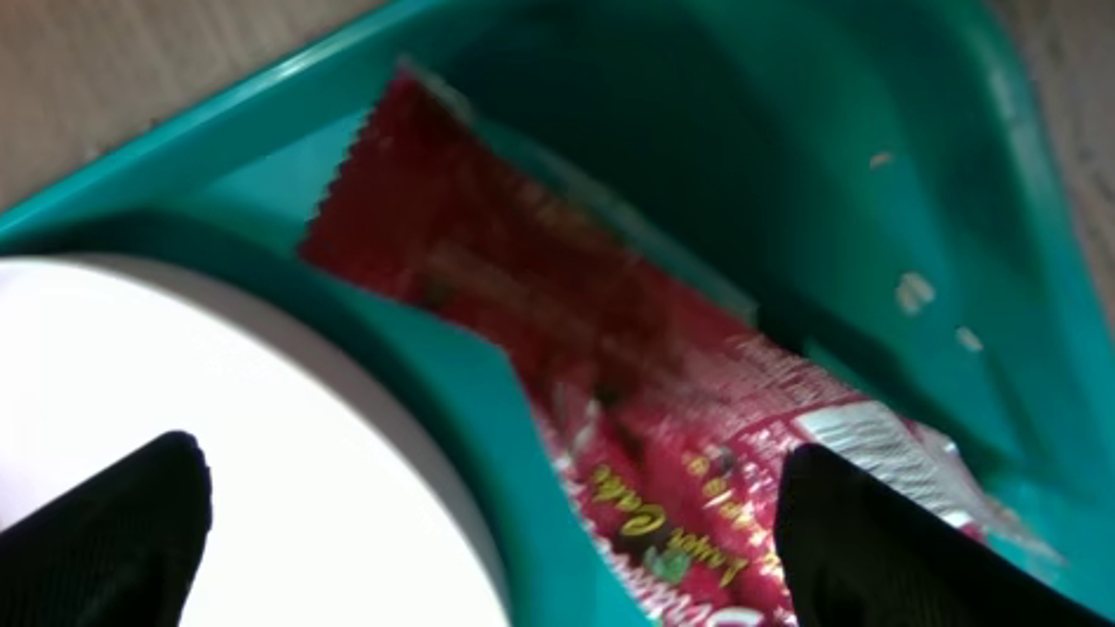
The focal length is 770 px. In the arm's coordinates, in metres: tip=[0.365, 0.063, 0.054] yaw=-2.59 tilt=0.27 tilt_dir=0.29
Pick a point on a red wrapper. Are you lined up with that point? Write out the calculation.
Red wrapper: pixel (677, 404)
Going straight down, the gripper lands at: (548, 328)
Error right in the picture ≈ 0.022 m
Error up in the picture ≈ -0.015 m
Picture right, in the arm's axes = (cos(yaw), sin(yaw)) = (cos(-2.59), sin(-2.59)) = (-0.852, -0.524)
Picture up, in the arm's axes = (-sin(yaw), cos(yaw)) = (0.524, -0.852)
Move = error right × picture right + error up × picture up = 0.022 × (-0.852, -0.524) + (-0.015) × (0.524, -0.852) = (-0.027, 0.001) m
Goal = tip + move = (0.365, 0.063) + (-0.027, 0.001) = (0.338, 0.064) m
Distance to move = √((-0.027)² + 0.001²) = 0.027 m
Lined up (within 0.02 m)? 0.027 ≥ 0.02, so no
